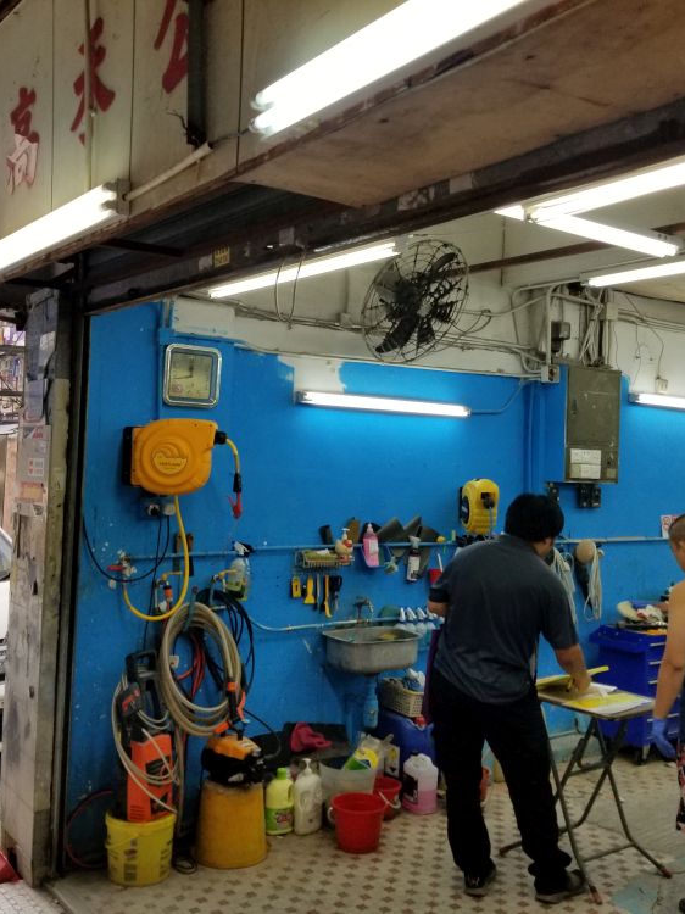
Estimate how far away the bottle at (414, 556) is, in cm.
509.2
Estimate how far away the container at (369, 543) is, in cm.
492.4
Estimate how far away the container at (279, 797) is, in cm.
443.5
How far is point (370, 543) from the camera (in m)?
4.894
